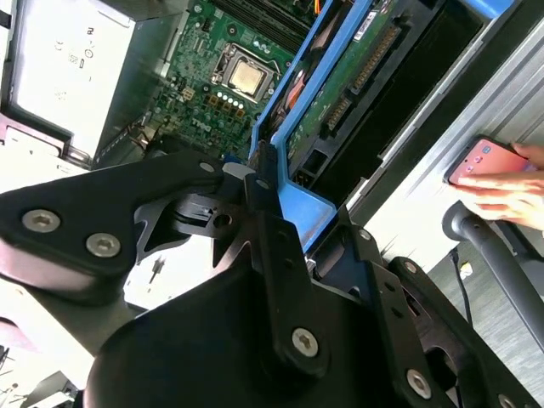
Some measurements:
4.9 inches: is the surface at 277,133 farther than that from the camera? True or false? True.
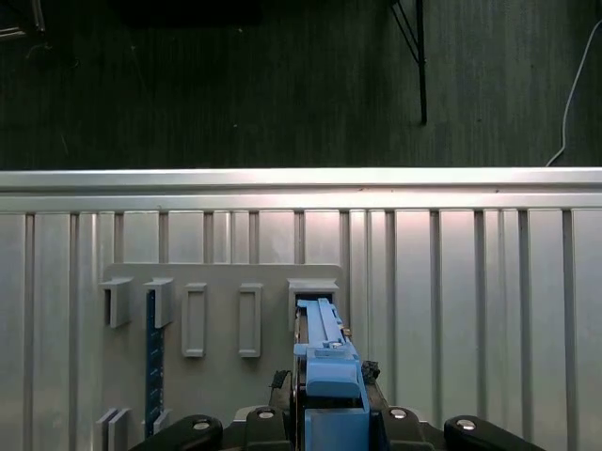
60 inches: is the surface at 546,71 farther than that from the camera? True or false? False.
